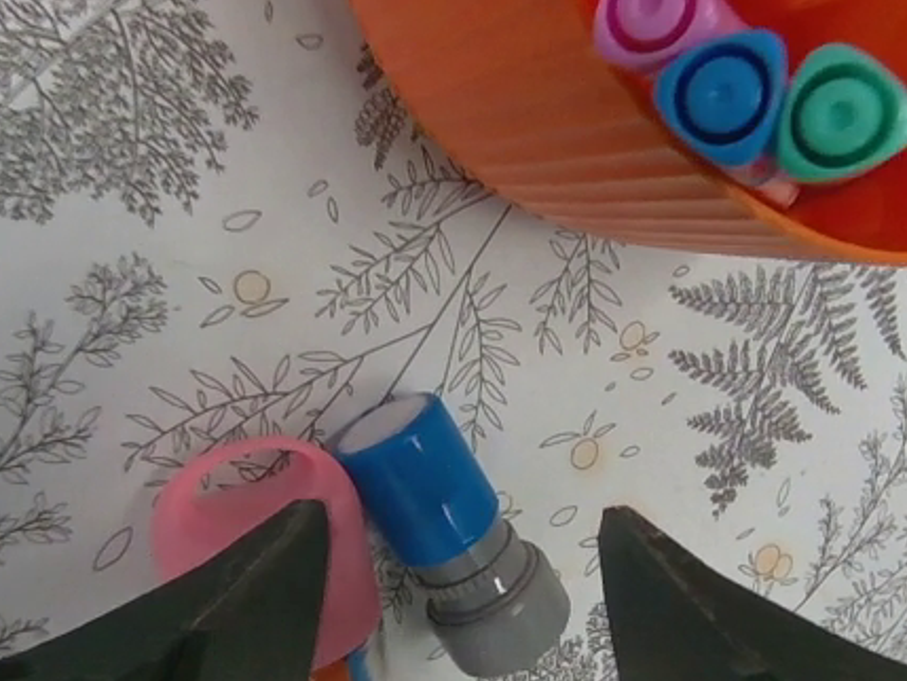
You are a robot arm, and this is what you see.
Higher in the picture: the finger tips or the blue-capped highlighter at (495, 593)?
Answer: the finger tips
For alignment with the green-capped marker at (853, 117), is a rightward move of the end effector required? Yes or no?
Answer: yes
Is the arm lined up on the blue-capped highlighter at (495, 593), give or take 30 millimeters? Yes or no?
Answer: no
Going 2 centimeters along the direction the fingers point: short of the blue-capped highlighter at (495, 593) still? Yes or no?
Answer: no
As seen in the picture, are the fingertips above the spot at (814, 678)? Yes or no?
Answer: yes
